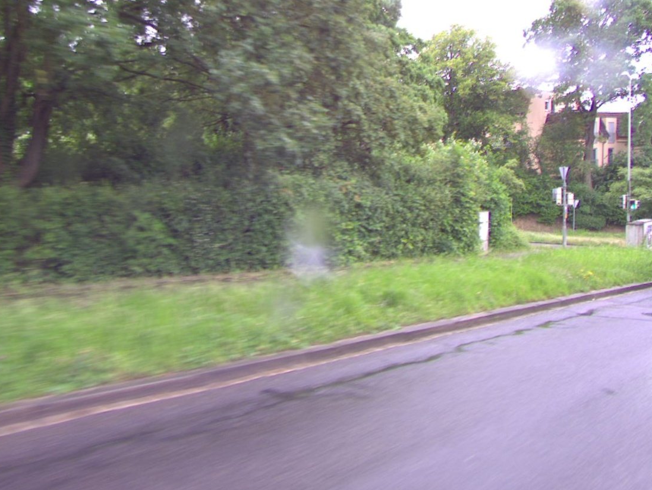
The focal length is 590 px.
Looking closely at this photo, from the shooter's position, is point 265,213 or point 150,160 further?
point 150,160

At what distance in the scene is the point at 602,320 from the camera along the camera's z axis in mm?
9710

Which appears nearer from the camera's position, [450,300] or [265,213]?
[450,300]

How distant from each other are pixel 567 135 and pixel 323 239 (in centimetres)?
5399

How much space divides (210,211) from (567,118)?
2292 inches

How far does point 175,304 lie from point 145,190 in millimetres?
4137

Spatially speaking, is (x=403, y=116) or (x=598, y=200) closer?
(x=403, y=116)

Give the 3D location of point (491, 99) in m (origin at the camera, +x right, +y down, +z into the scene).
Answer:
(15.62, -13.53, 59.37)

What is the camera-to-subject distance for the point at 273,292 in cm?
779

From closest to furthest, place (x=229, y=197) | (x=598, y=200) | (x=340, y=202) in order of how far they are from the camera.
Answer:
(x=229, y=197) < (x=340, y=202) < (x=598, y=200)

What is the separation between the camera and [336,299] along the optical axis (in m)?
7.96

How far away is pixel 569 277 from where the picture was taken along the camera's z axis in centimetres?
1287

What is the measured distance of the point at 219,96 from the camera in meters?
8.30

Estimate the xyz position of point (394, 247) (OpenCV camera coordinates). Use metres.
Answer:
(1.87, 0.05, 17.12)

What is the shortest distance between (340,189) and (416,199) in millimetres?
3647

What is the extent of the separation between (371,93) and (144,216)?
869cm

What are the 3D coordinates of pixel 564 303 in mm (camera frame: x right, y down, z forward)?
(4164, 981, 11370)

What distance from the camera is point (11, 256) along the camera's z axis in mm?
8453

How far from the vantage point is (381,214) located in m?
16.2

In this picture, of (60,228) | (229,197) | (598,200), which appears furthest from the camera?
(598,200)

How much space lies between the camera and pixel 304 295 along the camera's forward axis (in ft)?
25.3

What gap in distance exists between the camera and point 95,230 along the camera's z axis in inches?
376

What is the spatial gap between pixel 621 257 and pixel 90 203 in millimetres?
13023
